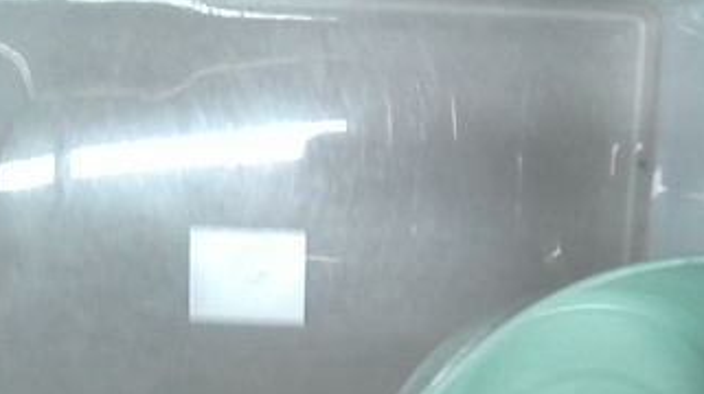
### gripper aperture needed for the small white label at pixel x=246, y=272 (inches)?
1.8 in

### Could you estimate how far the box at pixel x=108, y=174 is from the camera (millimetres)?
326 mm

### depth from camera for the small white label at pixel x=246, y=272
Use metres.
0.332 m

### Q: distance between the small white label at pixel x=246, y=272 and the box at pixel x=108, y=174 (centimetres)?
6.5 cm

